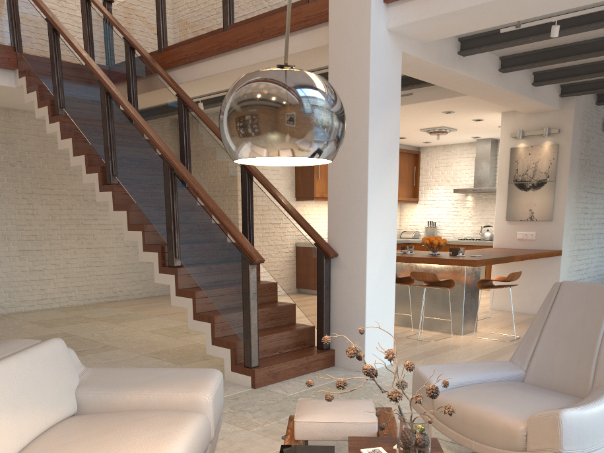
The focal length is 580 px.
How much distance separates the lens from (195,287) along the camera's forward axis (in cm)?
531

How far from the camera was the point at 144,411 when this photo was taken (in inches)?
108

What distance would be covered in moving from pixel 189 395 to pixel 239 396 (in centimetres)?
154

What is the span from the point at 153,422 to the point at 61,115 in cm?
488

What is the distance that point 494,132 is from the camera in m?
10.5

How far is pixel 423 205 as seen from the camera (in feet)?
41.2

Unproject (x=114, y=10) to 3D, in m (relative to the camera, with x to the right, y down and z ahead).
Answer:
(-2.38, -2.68, 8.02)

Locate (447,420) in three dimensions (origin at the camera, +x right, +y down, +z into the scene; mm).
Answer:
(771, 1013, 2910)

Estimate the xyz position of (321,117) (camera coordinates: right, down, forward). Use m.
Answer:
(0.04, -0.25, 1.40)

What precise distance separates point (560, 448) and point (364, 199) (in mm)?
2952

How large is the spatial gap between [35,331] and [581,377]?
6269 millimetres

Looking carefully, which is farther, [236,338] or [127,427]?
[236,338]

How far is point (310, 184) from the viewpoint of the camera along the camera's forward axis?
404 inches

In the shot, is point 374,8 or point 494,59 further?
point 494,59

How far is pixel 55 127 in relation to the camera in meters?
6.63

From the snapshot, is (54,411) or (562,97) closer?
(54,411)

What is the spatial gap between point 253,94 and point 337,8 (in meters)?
4.08

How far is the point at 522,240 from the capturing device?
8288 mm

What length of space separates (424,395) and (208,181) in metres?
3.91

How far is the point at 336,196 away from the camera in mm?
5204

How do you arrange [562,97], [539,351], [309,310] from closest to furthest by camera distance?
[539,351] < [309,310] < [562,97]

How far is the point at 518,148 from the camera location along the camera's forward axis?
835 cm

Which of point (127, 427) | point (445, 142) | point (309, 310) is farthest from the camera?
point (445, 142)
